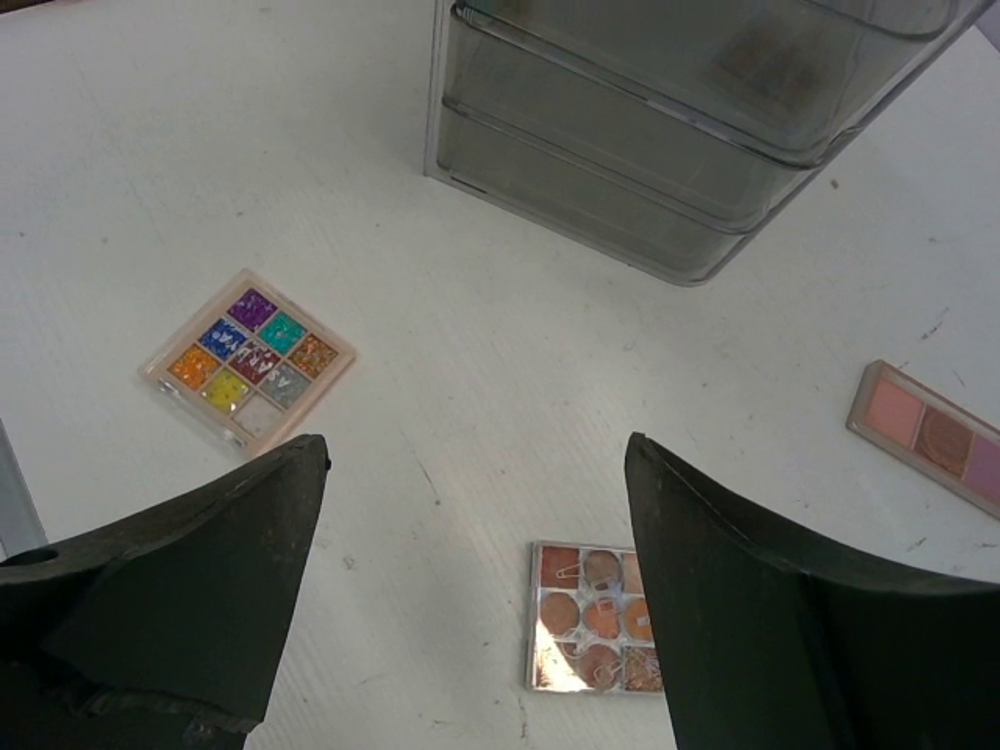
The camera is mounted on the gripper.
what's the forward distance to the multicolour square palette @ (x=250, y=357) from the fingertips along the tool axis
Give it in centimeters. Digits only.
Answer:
11.4
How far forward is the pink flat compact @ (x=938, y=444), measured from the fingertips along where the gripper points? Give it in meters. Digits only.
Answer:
0.109
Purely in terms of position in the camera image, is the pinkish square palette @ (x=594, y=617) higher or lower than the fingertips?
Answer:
lower
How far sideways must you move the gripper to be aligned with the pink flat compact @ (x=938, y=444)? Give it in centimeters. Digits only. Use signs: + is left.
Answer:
-25.2
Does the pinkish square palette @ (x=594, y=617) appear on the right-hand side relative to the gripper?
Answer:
yes
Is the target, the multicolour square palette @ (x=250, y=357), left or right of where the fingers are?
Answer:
left
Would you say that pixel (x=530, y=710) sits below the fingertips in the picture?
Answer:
yes
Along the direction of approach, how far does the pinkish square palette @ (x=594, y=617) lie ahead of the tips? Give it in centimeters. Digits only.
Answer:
1.4
